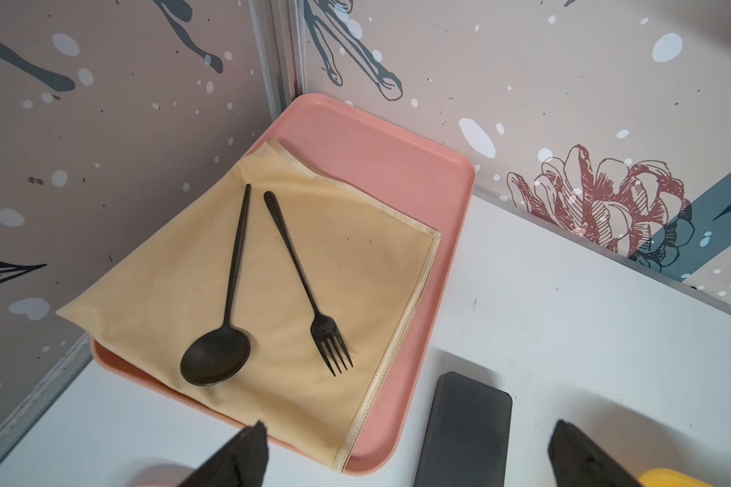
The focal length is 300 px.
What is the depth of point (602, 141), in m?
0.37
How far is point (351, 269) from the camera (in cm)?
32.6
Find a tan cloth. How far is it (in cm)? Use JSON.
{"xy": [365, 251], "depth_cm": 33.9}
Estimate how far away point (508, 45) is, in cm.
32.8
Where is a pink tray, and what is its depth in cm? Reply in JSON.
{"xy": [416, 175], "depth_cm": 41.3}
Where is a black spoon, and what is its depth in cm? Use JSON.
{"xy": [217, 354], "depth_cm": 25.3}
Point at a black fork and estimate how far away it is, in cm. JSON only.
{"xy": [323, 330], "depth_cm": 28.9}
